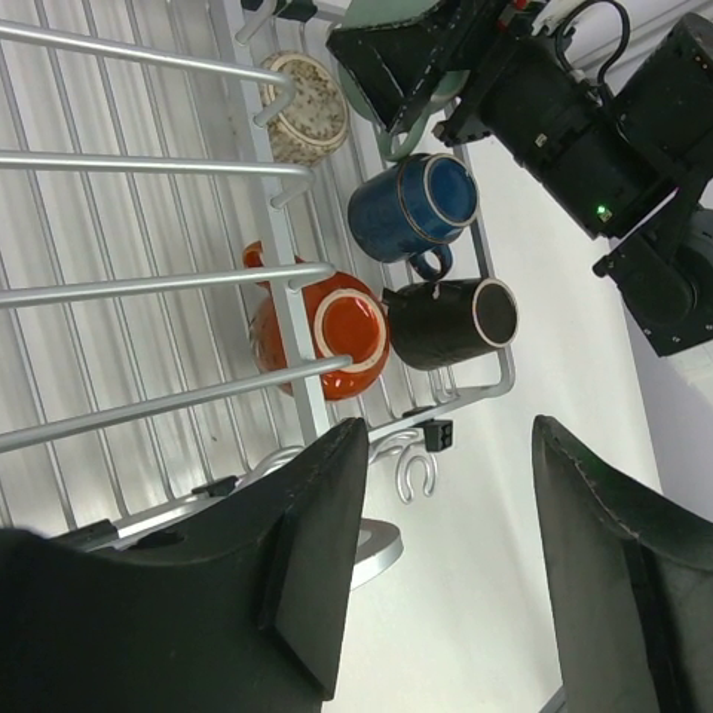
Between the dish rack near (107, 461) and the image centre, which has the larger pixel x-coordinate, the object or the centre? the centre
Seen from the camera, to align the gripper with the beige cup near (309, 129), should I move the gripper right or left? left
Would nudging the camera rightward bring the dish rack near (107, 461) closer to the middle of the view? no
